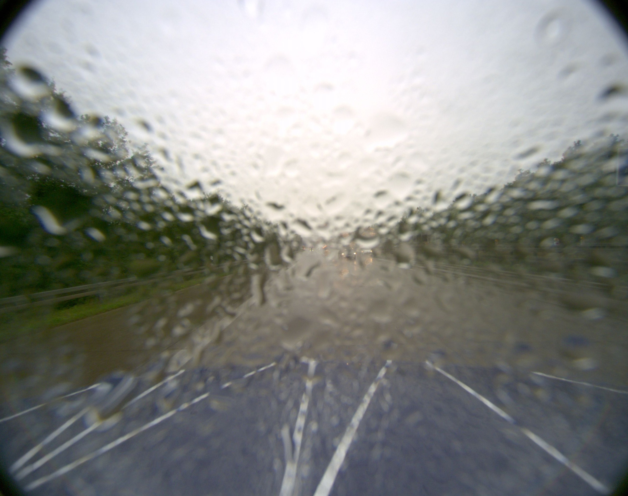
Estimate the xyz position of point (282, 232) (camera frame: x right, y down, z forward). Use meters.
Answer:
(-10.63, -5.92, 71.72)

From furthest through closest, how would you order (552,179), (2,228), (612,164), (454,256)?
(552,179) > (612,164) > (454,256) > (2,228)

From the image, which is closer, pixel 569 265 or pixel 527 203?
pixel 569 265

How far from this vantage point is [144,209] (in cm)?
1372

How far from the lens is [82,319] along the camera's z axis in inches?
217

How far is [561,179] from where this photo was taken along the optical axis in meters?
34.9

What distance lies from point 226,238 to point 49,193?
1653 cm

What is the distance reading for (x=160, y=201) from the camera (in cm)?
1891

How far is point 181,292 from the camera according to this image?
9281 millimetres

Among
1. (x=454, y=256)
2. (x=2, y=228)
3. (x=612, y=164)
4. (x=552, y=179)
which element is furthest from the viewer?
(x=552, y=179)

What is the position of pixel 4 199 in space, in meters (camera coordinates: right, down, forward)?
(-11.04, -1.79, 7.84)

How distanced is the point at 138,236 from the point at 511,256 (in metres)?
23.0

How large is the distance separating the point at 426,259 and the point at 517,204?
33266 millimetres

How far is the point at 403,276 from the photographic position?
35.9 ft

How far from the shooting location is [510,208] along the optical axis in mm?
41190

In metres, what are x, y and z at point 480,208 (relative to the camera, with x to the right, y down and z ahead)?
(37.53, -9.39, 49.97)

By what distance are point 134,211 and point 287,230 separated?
2456 inches

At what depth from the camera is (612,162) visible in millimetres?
19785

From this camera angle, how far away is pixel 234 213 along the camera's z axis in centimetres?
3083

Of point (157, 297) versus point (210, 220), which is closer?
point (157, 297)

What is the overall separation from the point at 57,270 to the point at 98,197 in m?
3.68

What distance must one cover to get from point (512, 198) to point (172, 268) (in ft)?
178

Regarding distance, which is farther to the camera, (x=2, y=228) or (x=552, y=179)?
(x=552, y=179)
